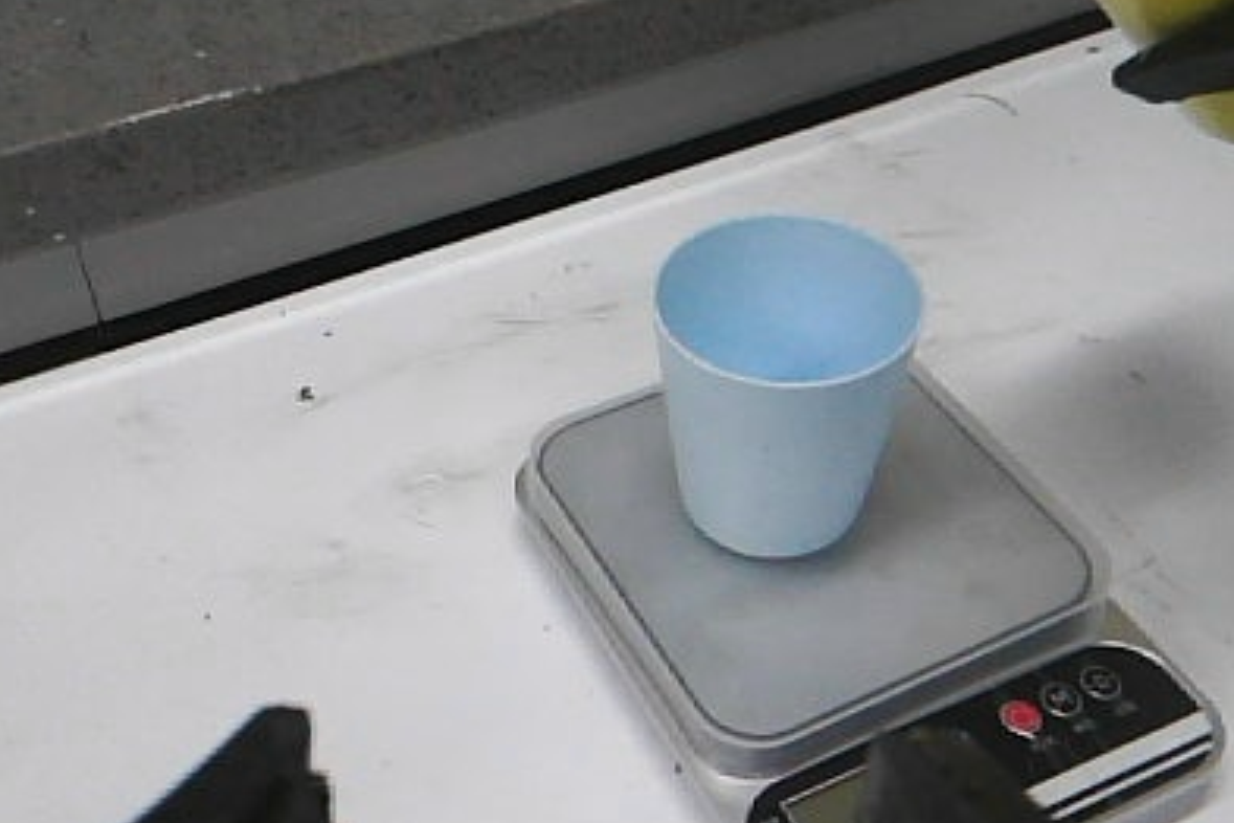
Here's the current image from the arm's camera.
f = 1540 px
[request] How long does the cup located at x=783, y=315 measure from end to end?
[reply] Approx. 9.9 cm.
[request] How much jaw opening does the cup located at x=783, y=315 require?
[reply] Approx. 6.3 cm.
